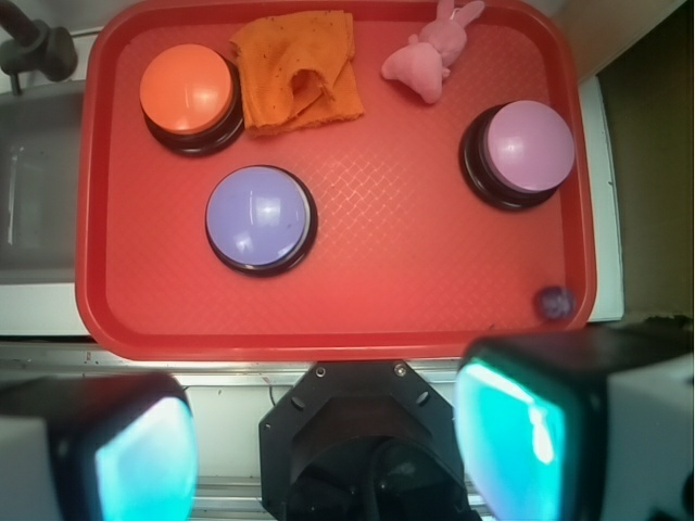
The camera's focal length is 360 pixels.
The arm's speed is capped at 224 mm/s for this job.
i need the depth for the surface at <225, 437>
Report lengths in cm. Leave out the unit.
27.5

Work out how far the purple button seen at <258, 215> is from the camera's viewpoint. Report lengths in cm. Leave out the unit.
25.1

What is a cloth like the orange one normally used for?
Wiping and cleaning surfaces

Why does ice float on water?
Ice floats because it is less dense than liquid water.

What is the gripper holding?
Nothing

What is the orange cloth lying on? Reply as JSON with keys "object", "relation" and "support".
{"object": "orange cloth", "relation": "on", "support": "red tray"}

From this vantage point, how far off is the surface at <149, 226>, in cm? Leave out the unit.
28.4

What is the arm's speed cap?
The arm's speed is capped at 224 mm/s.

